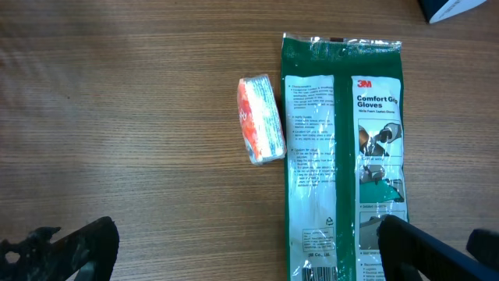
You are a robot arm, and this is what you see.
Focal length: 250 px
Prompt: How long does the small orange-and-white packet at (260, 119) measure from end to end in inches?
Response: The true length of the small orange-and-white packet at (260, 119), not its pixel size, is 3 inches.

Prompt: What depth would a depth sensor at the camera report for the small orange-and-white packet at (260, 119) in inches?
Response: The small orange-and-white packet at (260, 119) lies at roughly 8 inches from the camera.

